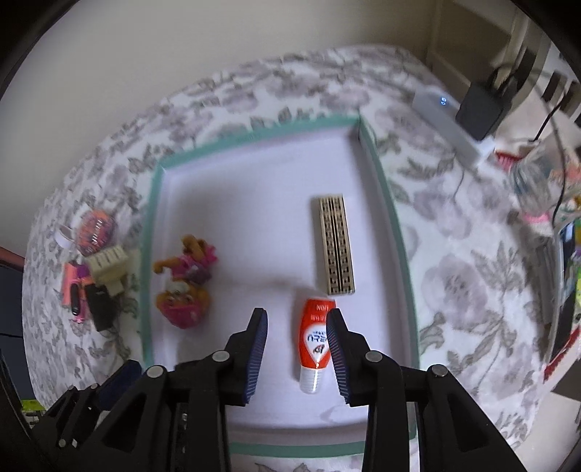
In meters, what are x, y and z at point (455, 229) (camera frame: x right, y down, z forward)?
(0.153, -0.025, 0.172)

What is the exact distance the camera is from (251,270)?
0.622 feet

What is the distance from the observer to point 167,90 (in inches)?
11.66

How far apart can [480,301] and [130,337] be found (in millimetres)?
372

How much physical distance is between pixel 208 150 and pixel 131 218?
0.141m

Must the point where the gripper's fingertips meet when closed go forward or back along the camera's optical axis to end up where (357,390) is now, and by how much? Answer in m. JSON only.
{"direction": "back", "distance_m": 0.065}

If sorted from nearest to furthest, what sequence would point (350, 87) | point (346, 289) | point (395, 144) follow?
point (346, 289), point (395, 144), point (350, 87)

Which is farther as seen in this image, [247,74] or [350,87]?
[247,74]

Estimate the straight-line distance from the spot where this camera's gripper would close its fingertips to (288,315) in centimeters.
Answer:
4.9

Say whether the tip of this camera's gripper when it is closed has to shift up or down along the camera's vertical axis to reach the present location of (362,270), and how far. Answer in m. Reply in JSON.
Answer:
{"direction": "up", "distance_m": 0.025}

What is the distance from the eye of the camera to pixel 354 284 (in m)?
0.174

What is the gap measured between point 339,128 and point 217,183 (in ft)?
0.455

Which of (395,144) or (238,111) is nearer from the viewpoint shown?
(395,144)

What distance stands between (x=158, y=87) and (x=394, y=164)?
1.470 feet

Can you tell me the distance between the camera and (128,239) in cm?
22.8

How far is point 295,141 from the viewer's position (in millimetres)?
211

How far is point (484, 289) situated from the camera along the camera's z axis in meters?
0.153

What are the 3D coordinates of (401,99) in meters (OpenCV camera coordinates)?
(0.141, -0.208, 0.218)

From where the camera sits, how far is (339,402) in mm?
152

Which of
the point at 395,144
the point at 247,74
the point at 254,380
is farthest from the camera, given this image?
the point at 247,74

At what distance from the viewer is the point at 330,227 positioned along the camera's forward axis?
0.172 metres

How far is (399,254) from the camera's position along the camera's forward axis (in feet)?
0.509

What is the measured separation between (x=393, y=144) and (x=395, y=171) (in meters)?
0.037

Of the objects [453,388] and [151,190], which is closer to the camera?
[453,388]

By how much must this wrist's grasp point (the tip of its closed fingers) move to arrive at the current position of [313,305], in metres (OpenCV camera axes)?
(0.013, -0.001, 0.026)

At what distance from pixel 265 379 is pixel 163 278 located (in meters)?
0.142

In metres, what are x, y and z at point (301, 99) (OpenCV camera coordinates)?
(0.009, -0.200, 0.236)
